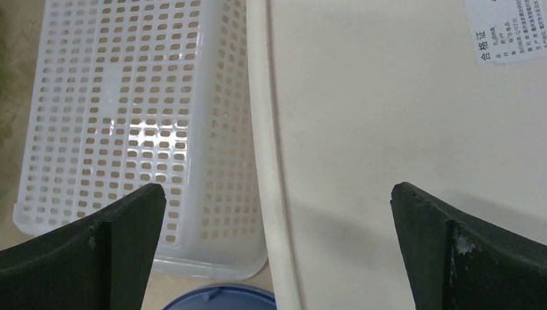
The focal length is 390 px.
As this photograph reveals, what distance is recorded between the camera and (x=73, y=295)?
85 mm

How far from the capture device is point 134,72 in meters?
0.345

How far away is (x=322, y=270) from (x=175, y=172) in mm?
176

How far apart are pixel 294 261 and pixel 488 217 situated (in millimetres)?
91

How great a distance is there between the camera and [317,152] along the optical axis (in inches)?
7.60

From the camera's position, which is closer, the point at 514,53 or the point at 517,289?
the point at 517,289

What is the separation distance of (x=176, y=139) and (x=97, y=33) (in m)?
0.139

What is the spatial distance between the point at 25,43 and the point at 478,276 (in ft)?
2.029

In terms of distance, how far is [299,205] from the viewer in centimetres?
19.3

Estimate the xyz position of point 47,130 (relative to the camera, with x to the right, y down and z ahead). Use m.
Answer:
(-0.217, -0.024, 0.369)

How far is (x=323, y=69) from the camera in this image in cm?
19.7

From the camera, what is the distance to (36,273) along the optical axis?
0.239 feet

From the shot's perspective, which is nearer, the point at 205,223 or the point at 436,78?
the point at 436,78

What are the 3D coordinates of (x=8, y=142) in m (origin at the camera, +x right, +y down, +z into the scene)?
(-0.359, -0.018, 0.521)

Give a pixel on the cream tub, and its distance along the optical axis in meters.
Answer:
(448, 152), 0.174 meters

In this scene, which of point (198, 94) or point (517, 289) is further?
point (198, 94)

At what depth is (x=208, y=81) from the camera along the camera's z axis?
1.055 ft

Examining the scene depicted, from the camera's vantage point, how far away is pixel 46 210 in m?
0.360
